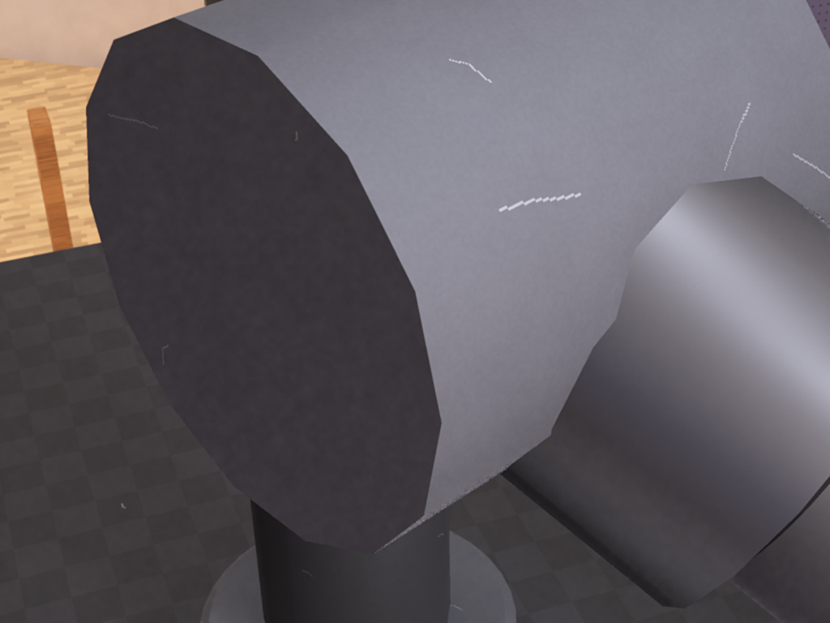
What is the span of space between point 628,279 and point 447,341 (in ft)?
0.117

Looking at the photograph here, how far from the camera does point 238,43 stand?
0.204 m

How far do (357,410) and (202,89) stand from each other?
51 mm

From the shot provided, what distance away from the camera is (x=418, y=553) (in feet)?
1.622

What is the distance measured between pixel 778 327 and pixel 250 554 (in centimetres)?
37.6

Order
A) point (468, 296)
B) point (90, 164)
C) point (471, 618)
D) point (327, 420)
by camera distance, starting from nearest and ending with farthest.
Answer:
point (468, 296) < point (327, 420) < point (90, 164) < point (471, 618)

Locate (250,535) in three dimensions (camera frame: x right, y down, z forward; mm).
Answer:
(-69, 94, 629)

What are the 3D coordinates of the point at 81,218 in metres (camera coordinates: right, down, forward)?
(-0.605, -0.168, 2.720)

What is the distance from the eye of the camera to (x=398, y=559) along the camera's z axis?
49.0 cm

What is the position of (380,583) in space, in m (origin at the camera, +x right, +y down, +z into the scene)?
(-0.011, 0.089, 0.491)

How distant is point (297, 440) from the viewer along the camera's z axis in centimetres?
23.5

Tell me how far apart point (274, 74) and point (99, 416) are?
524 mm

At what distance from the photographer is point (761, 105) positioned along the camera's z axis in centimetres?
23.5

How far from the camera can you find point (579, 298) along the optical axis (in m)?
0.215

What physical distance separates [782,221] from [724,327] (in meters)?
0.023

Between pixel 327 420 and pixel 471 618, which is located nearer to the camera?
pixel 327 420

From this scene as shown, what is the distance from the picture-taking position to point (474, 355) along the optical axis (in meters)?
0.204

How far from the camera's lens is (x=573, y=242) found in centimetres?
21.2

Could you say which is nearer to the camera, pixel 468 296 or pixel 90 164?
pixel 468 296

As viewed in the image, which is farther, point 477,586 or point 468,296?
point 477,586

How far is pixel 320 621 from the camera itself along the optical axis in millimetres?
502

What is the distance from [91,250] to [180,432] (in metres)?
0.178

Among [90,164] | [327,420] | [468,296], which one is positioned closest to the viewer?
[468,296]
